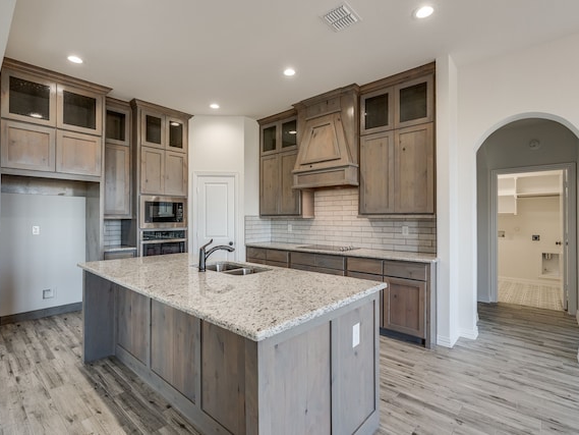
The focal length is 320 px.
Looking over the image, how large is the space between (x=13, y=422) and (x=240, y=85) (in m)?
3.68

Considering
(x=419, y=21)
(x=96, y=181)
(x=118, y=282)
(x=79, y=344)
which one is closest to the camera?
(x=118, y=282)

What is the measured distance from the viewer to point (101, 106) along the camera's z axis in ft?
12.5

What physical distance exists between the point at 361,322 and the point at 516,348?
2.36 metres

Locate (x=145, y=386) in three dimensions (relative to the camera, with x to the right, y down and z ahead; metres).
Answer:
(-1.12, 1.30, 2.39)

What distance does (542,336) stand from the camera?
352cm

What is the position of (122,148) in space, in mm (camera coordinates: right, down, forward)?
(-2297, -952, 4255)

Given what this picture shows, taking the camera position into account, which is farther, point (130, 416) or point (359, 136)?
point (359, 136)

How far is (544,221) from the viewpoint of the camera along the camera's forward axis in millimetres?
6834

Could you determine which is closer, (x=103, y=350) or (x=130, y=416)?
(x=130, y=416)

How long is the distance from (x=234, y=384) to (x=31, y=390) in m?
1.85

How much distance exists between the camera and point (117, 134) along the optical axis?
14.0 feet

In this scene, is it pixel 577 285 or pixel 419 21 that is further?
pixel 577 285

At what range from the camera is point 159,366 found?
2.25 meters

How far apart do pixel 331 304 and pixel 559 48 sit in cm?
331

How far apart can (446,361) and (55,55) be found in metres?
4.71

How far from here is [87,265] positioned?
2608 millimetres

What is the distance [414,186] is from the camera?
349 cm

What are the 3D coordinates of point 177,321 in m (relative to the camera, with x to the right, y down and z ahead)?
(-0.74, 0.68, 2.05)

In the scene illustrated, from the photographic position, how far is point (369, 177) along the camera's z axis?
383 centimetres

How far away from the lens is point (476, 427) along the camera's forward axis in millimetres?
2011

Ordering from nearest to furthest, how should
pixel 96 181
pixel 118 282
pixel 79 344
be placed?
pixel 118 282 → pixel 79 344 → pixel 96 181

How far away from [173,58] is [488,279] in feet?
17.5
